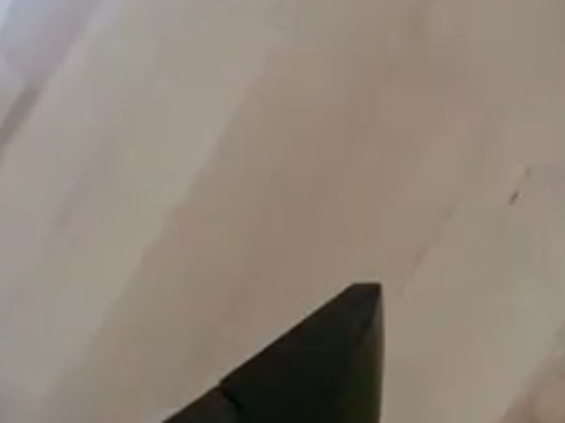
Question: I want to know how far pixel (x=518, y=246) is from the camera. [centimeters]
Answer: About 22.8 cm

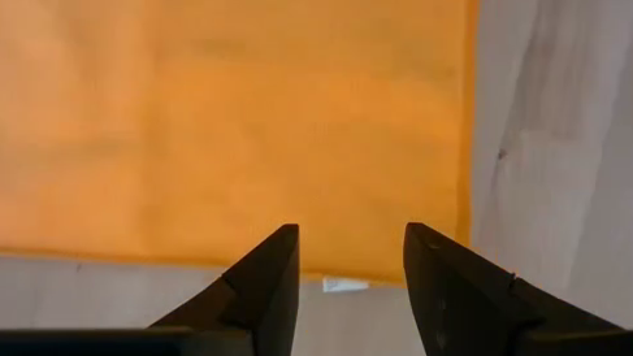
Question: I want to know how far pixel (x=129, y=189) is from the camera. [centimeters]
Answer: About 19.6 cm

